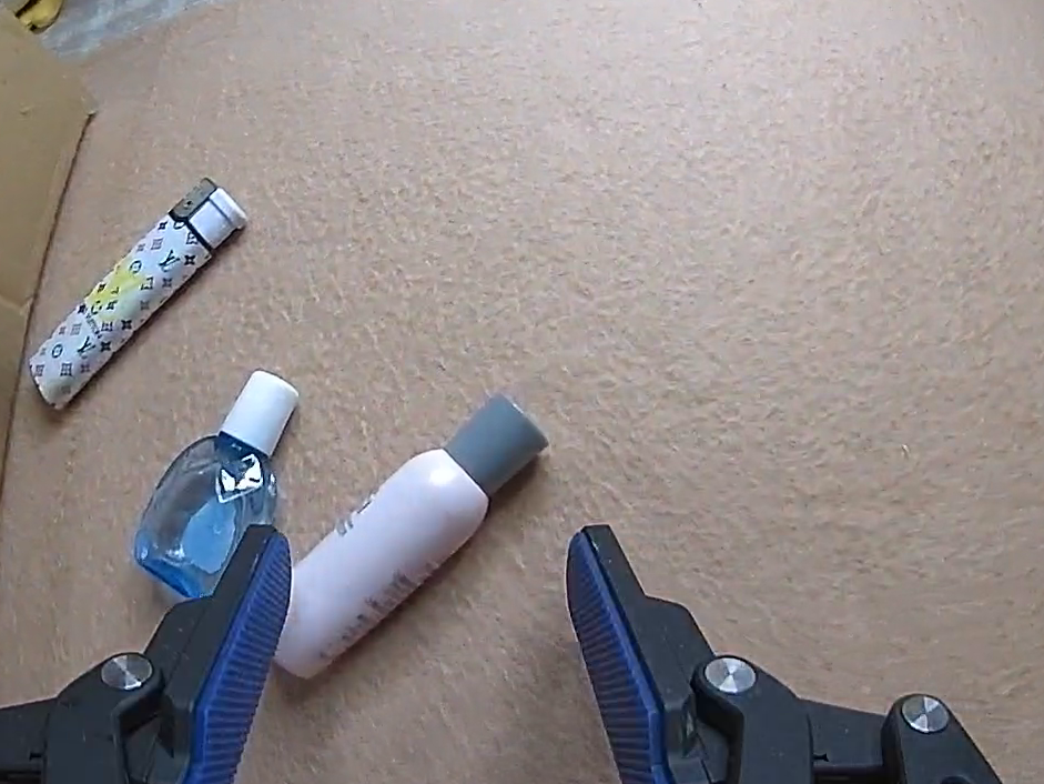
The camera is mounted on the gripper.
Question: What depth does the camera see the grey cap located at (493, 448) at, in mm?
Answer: Close to 135 mm.

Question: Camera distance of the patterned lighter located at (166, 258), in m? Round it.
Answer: I'd estimate 0.18 m.

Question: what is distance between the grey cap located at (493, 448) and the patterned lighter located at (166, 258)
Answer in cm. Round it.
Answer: Around 11 cm.

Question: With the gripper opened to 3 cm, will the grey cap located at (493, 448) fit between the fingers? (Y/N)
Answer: Y

